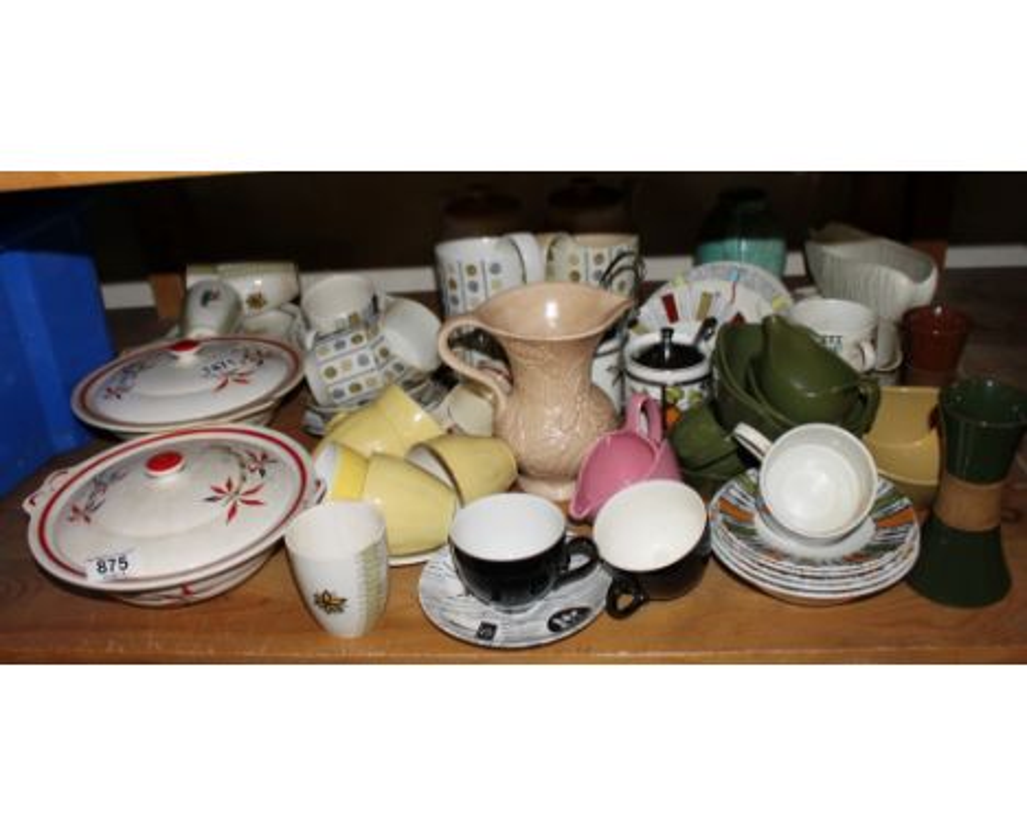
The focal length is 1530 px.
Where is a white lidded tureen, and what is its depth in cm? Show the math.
Pixel: (172, 512)
Edges: (31, 547), (314, 477)
Span in the image = sqrt((314 - 31)^2 + (547 - 477)^2) = 292 px
Physical span ≈ 21.2 cm
Distance from the camera = focal length * physical span / span in the image = 1530 * 21.2 / 292 = 111.1 cm
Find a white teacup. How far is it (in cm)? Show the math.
Pixel: (815, 479)
Edges: (736, 428), (867, 514)
Span in the image = sqrt((867 - 736)^2 + (514 - 428)^2) = 157 px
Physical span ≈ 11.8 cm
Distance from the camera = focal length * physical span / span in the image = 1530 * 11.8 / 157 = 115.0 cm
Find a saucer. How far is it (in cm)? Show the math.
Pixel: (819, 569)
Edges: (712, 536), (916, 558)
Span in the image = sqrt((916 - 712)^2 + (558 - 536)^2) = 205 px
Physical span ≈ 14.8 cm
Distance from the camera = focal length * physical span / span in the image = 1530 * 14.8 / 205 = 110.5 cm
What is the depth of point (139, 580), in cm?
107.3
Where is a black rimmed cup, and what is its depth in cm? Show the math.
Pixel: (516, 549)
Edges: (450, 540), (597, 562)
Span in the image = sqrt((597 - 450)^2 + (562 - 540)^2) = 149 px
Physical span ≈ 10.9 cm
Distance from the camera = focal length * physical span / span in the image = 1530 * 10.9 / 149 = 111.9 cm
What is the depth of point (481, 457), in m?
1.19
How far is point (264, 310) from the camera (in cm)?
149.7
